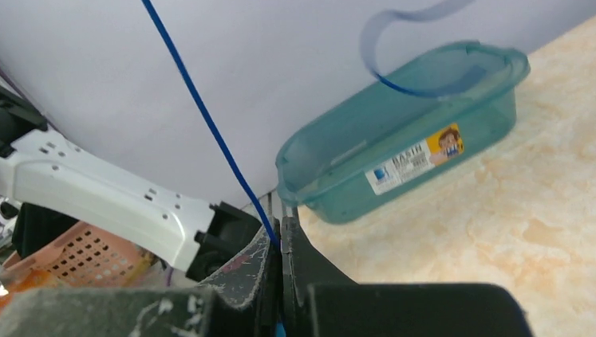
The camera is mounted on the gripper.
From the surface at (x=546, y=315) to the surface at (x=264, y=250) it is 28 cm.
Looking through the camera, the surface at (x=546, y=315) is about 27 cm away.
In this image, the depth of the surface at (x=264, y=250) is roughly 10 cm.
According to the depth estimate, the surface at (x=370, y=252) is 42 cm from the camera.
